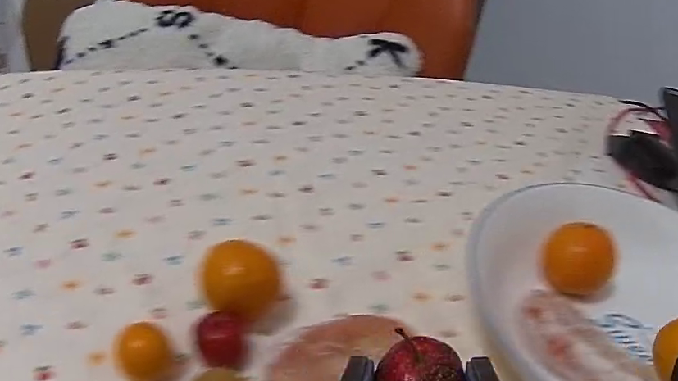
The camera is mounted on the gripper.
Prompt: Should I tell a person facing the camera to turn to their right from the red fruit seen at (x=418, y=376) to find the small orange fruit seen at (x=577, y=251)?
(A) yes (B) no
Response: (B) no

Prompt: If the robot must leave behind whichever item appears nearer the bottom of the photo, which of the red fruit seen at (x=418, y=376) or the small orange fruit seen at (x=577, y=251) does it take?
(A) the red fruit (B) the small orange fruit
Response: (B) the small orange fruit

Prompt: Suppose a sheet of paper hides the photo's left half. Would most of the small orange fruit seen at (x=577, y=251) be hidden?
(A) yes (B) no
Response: (B) no

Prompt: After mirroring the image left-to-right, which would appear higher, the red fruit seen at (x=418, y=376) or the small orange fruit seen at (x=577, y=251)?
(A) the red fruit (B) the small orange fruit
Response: (B) the small orange fruit

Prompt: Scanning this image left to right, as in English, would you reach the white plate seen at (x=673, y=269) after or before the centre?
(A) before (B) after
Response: (B) after

